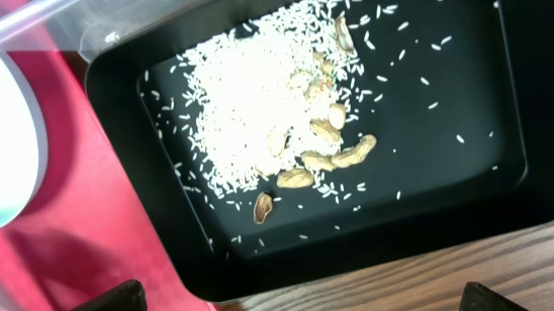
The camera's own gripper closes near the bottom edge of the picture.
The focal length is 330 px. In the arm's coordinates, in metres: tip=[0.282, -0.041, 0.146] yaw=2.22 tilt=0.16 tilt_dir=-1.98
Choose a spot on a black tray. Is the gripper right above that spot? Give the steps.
Black tray: pixel (497, 73)
Spot straight below the gripper: (320, 166)
Gap right in the picture ≈ 0.113 m
Gap up in the picture ≈ 0.066 m
Picture right, in the arm's axes = (cos(yaw), sin(yaw)) = (cos(2.22), sin(2.22)) = (-0.605, 0.797)
Picture up, in the arm's axes = (-sin(yaw), cos(yaw)) = (-0.797, -0.605)
Move = gap right × picture right + gap up × picture up = 0.113 × (-0.605, 0.797) + 0.066 × (-0.797, -0.605) = (-0.121, 0.050) m
New position = tip + move = (0.282, -0.041) + (-0.121, 0.050) = (0.161, 0.009) m
Length of the move = √((-0.121)² + 0.050²) = 0.131 m
Lined up (within 0.02 m)? 0.131 ≥ 0.02, so no
